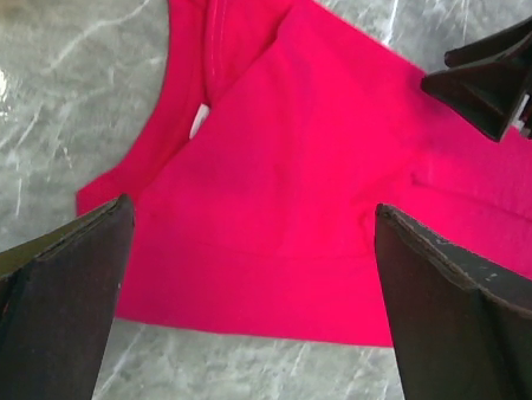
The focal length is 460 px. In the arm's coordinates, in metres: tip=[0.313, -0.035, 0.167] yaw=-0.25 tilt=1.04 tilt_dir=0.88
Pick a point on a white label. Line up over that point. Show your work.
White label: at (203, 111)
Spot straight below the gripper: (110, 187)
Error right in the image ≈ 0.060 m
Error up in the image ≈ 0.049 m
Image right, in the arm's axes = (cos(yaw), sin(yaw)) = (cos(-0.25), sin(-0.25)) = (0.969, -0.247)
Image up, in the arm's axes = (-sin(yaw), cos(yaw)) = (0.247, 0.969)
Move = error right · image right + error up · image up = 0.060 · (0.969, -0.247) + 0.049 · (0.247, 0.969) = (0.070, 0.033) m
New position = tip + move = (0.313, -0.035) + (0.070, 0.033) = (0.383, -0.002) m
Length of the move = √(0.070² + 0.033²) = 0.077 m
Lined up to begin with (within 0.02 m)? 0.077 ≥ 0.02, so no
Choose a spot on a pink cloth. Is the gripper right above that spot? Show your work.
Pink cloth: at (322, 130)
Spot straight below the gripper: (110, 187)
Error right in the image ≈ 0.159 m
Error up in the image ≈ 0.042 m
Image right, in the arm's axes = (cos(yaw), sin(yaw)) = (cos(-0.25), sin(-0.25)) = (0.969, -0.247)
Image up, in the arm's axes = (-sin(yaw), cos(yaw)) = (0.247, 0.969)
Move = error right · image right + error up · image up = 0.159 · (0.969, -0.247) + 0.042 · (0.247, 0.969) = (0.164, 0.001) m
New position = tip + move = (0.313, -0.035) + (0.164, 0.001) = (0.477, -0.034) m
Length of the move = √(0.164² + 0.001²) = 0.164 m
Lined up (within 0.02 m)? 0.164 ≥ 0.02, so no
